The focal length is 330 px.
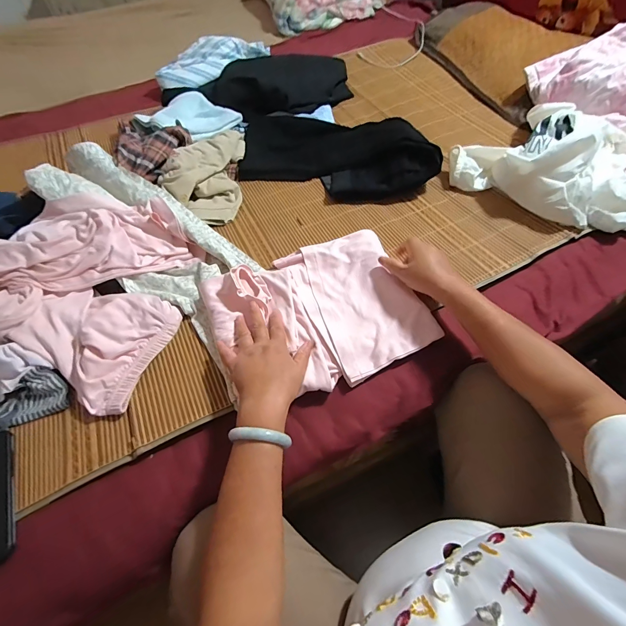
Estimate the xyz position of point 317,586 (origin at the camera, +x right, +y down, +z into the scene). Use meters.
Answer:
(0.006, 0.331, 0.394)

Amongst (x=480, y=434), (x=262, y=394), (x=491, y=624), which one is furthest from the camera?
(x=480, y=434)

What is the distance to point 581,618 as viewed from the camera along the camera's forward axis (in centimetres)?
19.5

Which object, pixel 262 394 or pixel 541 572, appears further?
pixel 262 394

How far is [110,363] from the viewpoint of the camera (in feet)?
1.579

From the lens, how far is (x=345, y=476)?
0.596 meters

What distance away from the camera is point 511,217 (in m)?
0.650

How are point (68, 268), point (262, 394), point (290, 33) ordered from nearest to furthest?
point (262, 394)
point (68, 268)
point (290, 33)

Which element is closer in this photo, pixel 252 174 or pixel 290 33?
pixel 252 174

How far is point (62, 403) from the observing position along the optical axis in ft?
1.557

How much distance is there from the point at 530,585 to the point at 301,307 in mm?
401

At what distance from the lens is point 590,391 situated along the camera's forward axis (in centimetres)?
36.3

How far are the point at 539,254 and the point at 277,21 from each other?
1.298 metres

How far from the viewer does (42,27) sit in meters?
1.379

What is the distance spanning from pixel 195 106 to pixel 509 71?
85.6 centimetres

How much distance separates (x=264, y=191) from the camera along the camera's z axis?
759mm

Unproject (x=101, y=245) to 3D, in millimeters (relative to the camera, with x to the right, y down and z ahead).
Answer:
(-374, -120, 577)

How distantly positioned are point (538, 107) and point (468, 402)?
72.9cm

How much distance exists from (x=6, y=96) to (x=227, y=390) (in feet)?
4.356

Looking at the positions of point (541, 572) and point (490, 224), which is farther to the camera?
point (490, 224)

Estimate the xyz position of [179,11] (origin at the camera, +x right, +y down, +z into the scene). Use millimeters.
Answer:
(-585, -1325, 1433)

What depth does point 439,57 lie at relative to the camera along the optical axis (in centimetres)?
103.4

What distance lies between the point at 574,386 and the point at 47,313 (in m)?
0.739
